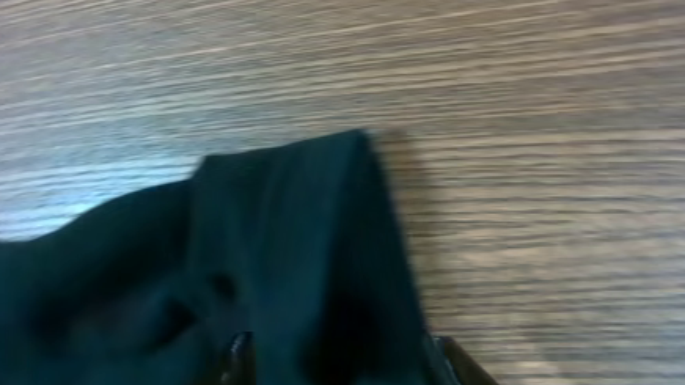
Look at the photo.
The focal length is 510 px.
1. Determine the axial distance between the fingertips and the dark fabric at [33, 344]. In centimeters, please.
~4.9 cm
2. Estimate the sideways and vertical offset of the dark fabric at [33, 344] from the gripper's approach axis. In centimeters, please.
left: 10.0 cm; down: 4.4 cm
